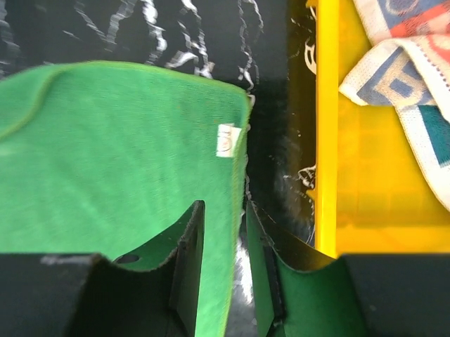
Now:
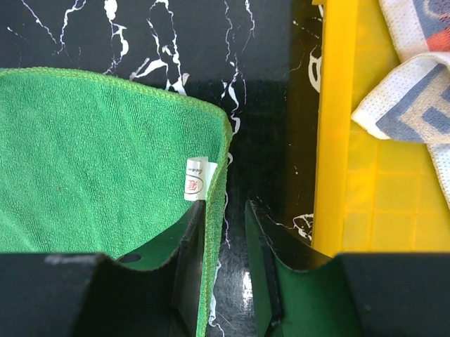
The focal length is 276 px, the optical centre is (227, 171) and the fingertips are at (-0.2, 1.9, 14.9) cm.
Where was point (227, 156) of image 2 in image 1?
[247, 124]
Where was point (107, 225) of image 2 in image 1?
[152, 185]
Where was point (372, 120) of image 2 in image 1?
[354, 91]
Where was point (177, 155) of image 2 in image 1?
[207, 126]
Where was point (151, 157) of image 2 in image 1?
[186, 128]
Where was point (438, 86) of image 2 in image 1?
[399, 63]
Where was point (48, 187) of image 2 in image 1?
[102, 157]
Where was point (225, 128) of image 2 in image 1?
[244, 103]
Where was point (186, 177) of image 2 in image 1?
[219, 138]
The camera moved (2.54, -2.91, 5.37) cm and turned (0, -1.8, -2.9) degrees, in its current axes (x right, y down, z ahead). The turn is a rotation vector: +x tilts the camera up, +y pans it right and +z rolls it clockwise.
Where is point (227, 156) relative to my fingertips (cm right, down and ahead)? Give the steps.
Same point in image 1: (247, 124)
Lens distortion: small
With the camera's turn undone = (247, 124) rotated by (0, 1.8, 2.9) degrees = (258, 125)
Disparity in x = 258 - 227 = 31 px
Pixels from centre = 258 - 227 = 31 px
Depth = (focal length * move right - pixels from centre * move ahead) / disparity = (276 * 2.54 - 31 * 5.37) / 31 = (701.04 - 166.47) / 31 = 534.57 / 31 = 17.2 cm
Right of the camera = (x - centre x) * depth / focal length = (227 - 227) * 17.2 / 276 = 0.0 cm
Down from the camera = (y - centre y) * depth / focal length = (156 - 171) * 17.2 / 276 = -0.9 cm
Offset = (right, down, depth) - fingertips = (0.0, -0.9, 17.2) - (-0.2, 1.9, 14.9) = (0.2, -2.8, 2.3) cm
If I closed now, would that point be between the fingertips? no
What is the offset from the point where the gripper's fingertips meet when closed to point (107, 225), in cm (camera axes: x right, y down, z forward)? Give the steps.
Same point in image 1: (152, 185)
Lens distortion: small
With the camera's turn undone = (152, 185) rotated by (0, 1.8, 2.9) degrees = (161, 181)
Disparity in x = 161 - 107 = 54 px
Pixels from centre = 161 - 227 = -66 px
Depth = (focal length * move right - pixels from centre * move ahead) / disparity = (276 * 2.54 - (-66) * 5.37) / 54 = (701.04 - (-354.42)) / 54 = 1055.46 / 54 = 19.5 cm
Right of the camera = (x - centre x) * depth / focal length = (107 - 227) * 19.5 / 276 = -8.5 cm
Down from the camera = (y - centre y) * depth / focal length = (225 - 171) * 19.5 / 276 = 3.8 cm
Offset = (right, down, depth) - fingertips = (-8.5, 3.8, 19.5) - (-0.2, 1.9, 14.9) = (-8.3, 1.9, 4.6) cm
If I closed now, would that point be between the fingertips? no
